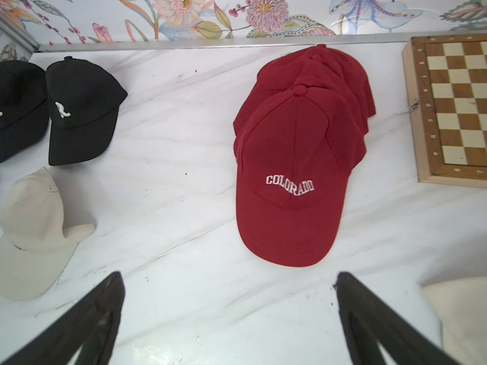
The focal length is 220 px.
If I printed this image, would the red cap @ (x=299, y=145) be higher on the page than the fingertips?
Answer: Yes.
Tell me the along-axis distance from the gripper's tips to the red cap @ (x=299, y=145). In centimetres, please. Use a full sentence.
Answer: Looking down the gripper's axis, the fingertips are behind the red cap @ (x=299, y=145) by 17.7 cm.
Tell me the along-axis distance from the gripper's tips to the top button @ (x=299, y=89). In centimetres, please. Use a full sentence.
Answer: Looking down the gripper's axis, the fingertips are behind the top button @ (x=299, y=89) by 21.1 cm.
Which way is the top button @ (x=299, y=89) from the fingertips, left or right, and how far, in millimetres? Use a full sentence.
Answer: Seen from the wrist camera, the top button @ (x=299, y=89) is offset from the fingertips by 83 mm to the right.
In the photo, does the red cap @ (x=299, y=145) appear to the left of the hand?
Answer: No
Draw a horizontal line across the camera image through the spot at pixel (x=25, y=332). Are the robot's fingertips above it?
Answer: Yes.
